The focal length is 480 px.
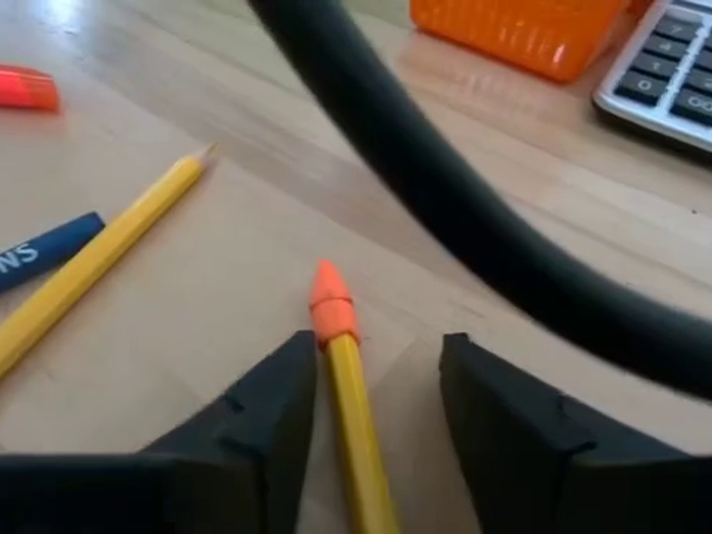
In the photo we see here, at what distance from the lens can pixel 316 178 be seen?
15.8 centimetres

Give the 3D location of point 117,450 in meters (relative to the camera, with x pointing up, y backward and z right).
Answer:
(-0.037, -0.094, -0.048)

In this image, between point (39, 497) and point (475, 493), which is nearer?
point (39, 497)

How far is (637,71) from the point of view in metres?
0.207

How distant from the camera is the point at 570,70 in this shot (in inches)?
8.67

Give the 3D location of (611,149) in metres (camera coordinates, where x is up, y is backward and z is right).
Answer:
(0.047, -0.193, 0.101)

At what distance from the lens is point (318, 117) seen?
0.183 meters

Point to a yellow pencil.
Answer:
(349, 393)

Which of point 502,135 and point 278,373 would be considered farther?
point 502,135

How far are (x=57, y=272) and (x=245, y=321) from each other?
0.051 metres

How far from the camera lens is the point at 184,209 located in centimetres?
14.1

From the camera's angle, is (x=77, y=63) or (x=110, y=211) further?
(x=77, y=63)

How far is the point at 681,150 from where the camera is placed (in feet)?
0.652

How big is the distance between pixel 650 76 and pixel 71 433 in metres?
0.241

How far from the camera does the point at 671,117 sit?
0.627 ft

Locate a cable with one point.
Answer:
(518, 236)

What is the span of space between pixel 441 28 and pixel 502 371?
0.689ft

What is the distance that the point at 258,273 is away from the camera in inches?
5.07

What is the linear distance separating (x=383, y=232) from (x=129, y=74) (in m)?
0.126
